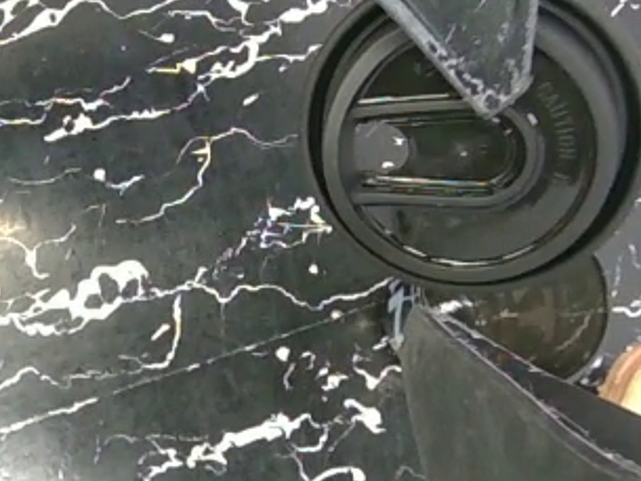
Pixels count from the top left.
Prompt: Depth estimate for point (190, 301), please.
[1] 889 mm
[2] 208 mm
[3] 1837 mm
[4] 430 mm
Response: [4]

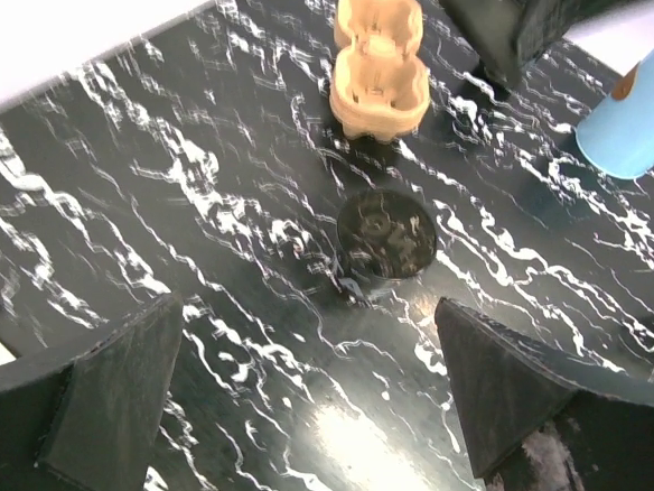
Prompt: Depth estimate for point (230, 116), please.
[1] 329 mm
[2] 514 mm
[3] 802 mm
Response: [2]

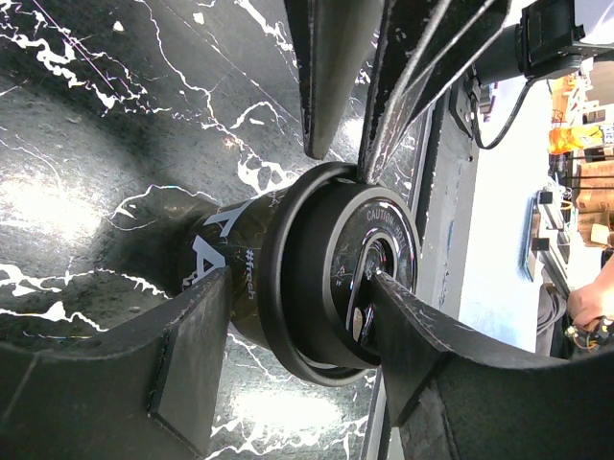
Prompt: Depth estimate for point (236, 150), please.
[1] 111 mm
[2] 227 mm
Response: [2]

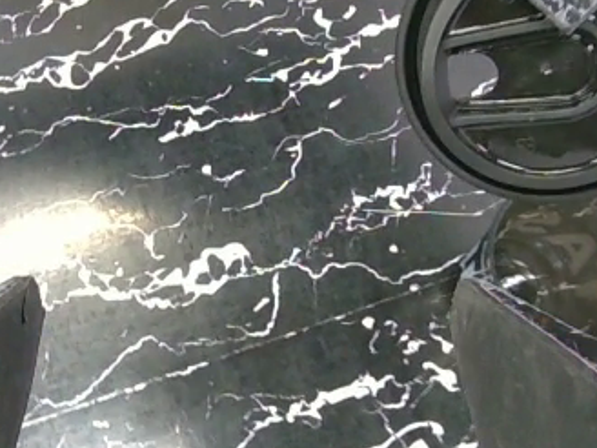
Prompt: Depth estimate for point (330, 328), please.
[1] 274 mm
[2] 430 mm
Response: [2]

